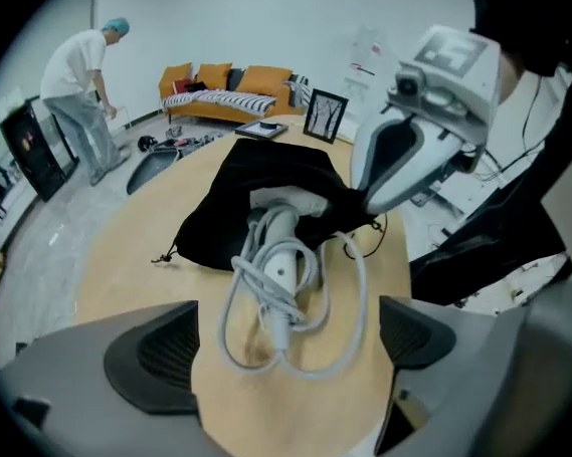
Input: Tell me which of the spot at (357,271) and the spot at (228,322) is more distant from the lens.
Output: spot at (357,271)
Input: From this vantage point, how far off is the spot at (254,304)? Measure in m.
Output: 0.155
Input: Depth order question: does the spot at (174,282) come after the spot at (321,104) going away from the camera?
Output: No
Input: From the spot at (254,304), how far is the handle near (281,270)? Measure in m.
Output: 0.057
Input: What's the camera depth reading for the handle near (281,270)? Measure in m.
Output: 0.136
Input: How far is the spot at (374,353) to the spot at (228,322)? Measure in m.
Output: 0.170
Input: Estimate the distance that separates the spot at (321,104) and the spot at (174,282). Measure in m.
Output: 0.552
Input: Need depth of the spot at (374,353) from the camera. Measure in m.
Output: 0.130
